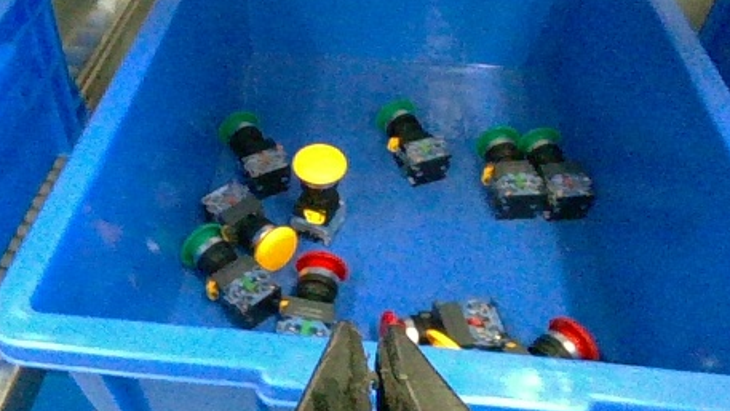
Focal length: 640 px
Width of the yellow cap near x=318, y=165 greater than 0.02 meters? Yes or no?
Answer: yes
